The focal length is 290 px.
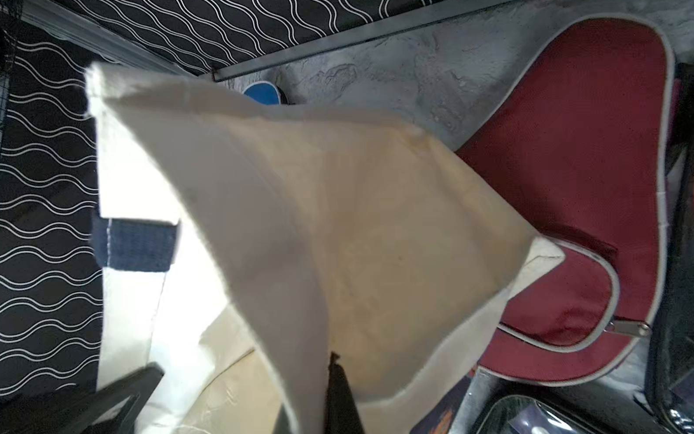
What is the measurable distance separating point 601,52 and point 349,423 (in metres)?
0.316

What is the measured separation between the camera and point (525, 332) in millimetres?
250

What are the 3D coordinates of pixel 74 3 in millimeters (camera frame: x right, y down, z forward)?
(-448, -327, 455)

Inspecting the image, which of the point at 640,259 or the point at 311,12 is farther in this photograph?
the point at 311,12

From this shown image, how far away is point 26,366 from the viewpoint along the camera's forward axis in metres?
0.474

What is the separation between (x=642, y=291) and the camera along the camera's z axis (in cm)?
22.8

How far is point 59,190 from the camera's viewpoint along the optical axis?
495 mm

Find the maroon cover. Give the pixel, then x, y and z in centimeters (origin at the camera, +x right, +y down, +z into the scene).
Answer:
[577,187], at (18.3, -2.2, 24.7)

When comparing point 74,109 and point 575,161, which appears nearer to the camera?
point 575,161

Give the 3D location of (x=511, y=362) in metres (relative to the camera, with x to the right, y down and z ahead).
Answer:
(0.140, 0.117, 0.261)

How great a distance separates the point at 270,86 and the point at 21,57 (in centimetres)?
41.0

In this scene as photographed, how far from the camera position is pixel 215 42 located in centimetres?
51.7

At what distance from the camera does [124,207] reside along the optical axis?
0.142m

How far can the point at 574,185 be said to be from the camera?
248 mm

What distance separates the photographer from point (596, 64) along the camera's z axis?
0.249 m

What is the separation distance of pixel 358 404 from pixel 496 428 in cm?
22.4

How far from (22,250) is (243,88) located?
0.456 meters

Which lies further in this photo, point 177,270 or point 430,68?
point 430,68
